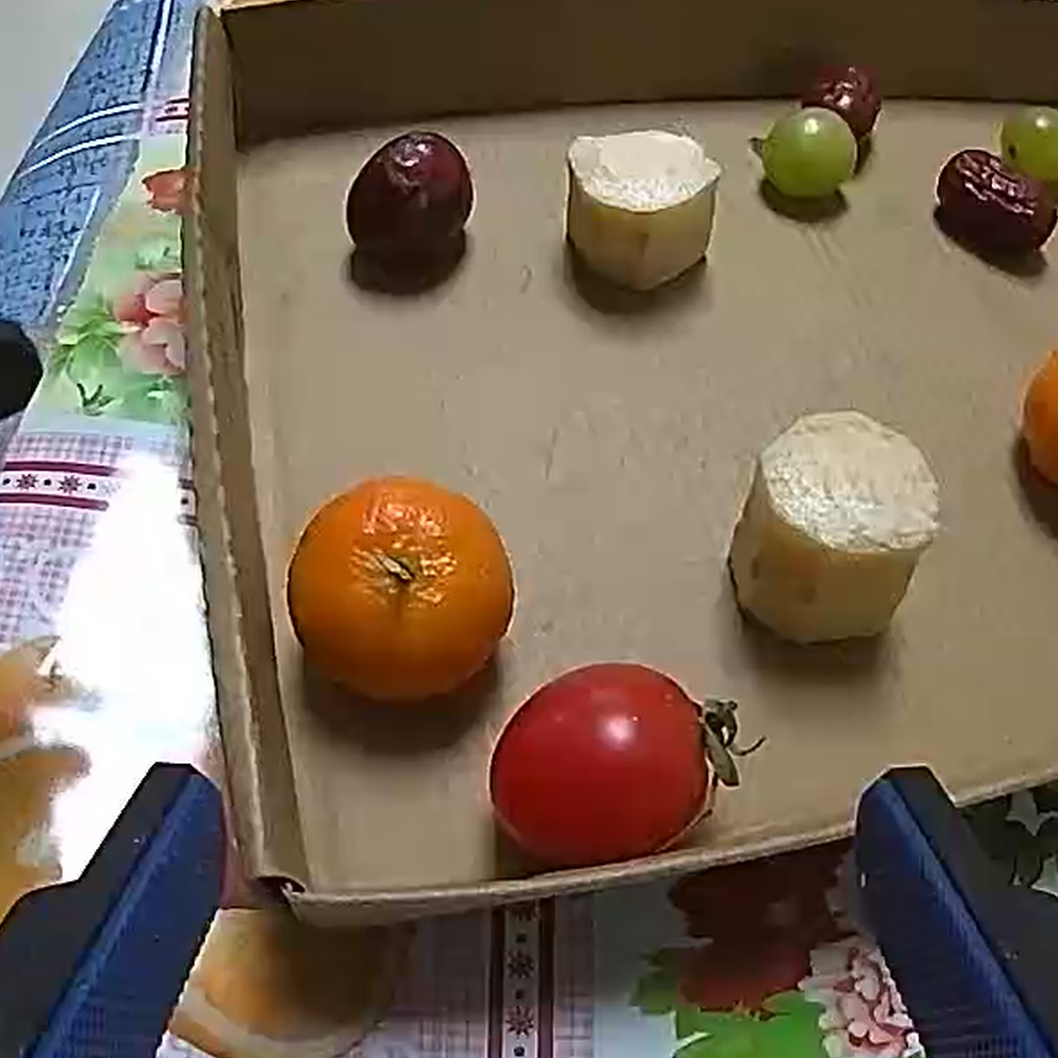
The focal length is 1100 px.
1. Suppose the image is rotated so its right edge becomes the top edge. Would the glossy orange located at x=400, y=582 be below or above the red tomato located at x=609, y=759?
below
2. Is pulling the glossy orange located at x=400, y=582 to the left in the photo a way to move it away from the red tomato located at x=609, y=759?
yes
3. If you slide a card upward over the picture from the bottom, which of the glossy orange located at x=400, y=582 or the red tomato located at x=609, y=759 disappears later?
the glossy orange
